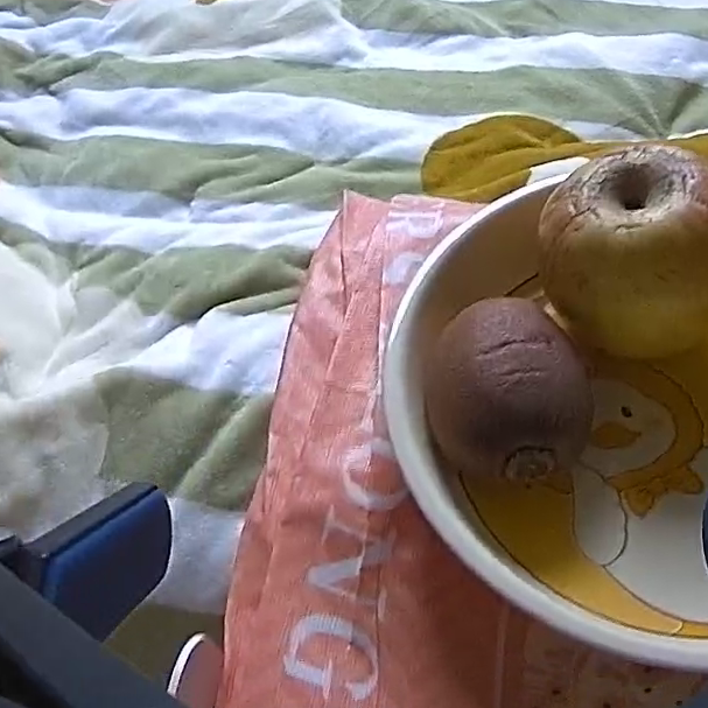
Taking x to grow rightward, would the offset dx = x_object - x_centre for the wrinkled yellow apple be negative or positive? Positive
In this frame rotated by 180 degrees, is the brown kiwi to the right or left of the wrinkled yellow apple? Right
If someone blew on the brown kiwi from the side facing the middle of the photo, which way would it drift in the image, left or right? Right
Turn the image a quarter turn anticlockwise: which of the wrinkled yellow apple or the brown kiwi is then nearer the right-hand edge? The brown kiwi
